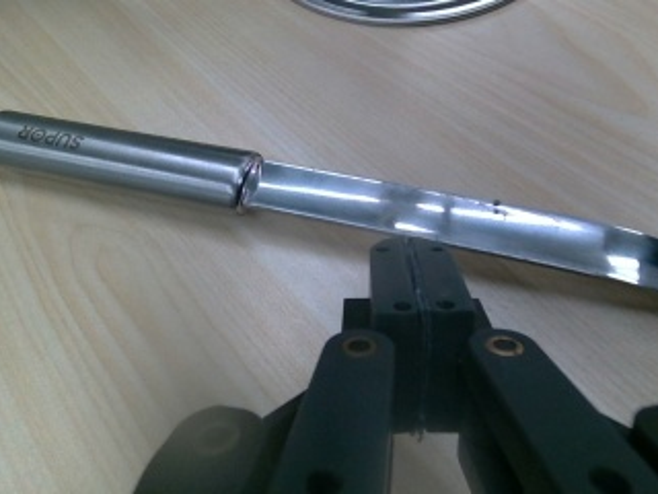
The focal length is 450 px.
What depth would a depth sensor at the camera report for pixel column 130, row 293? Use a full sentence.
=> From the lens, pixel column 130, row 293 is about 143 millimetres away.
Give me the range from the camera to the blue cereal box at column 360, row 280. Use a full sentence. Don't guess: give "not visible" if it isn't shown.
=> not visible
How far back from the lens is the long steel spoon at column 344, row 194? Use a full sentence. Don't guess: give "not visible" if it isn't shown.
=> The range from the camera to the long steel spoon at column 344, row 194 is 119 millimetres.
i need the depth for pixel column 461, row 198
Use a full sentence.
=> The camera is separated from pixel column 461, row 198 by 113 millimetres.
